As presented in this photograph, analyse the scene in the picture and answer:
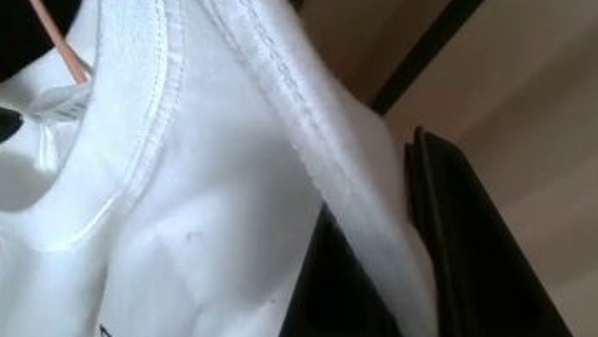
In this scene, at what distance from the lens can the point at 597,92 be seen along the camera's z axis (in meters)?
0.628

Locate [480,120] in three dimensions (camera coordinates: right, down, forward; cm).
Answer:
(25.7, -6.8, 77.8)

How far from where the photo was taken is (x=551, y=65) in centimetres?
65.0

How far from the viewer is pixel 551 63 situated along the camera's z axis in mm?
648

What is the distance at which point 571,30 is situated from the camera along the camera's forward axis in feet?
1.993

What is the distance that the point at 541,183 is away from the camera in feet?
2.519

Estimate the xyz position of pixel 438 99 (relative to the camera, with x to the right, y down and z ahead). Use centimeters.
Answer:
(20.6, -10.1, 81.2)

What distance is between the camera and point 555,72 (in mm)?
652

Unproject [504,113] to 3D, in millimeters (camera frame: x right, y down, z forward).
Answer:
(279, -74, 739)

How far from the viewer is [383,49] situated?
827 mm

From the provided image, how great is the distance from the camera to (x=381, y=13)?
790 mm

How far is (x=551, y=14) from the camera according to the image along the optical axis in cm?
61.2
